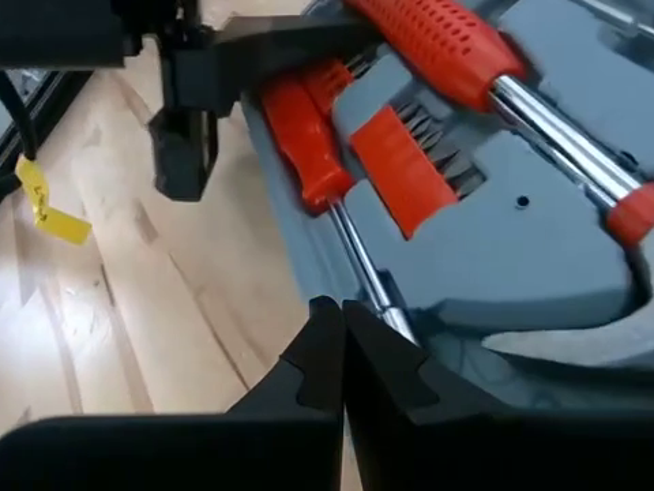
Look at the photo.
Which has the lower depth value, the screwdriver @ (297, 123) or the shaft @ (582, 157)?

The shaft

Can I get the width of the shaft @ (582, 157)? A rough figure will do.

1 centimeter

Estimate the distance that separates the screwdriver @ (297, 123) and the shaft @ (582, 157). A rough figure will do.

11 centimeters

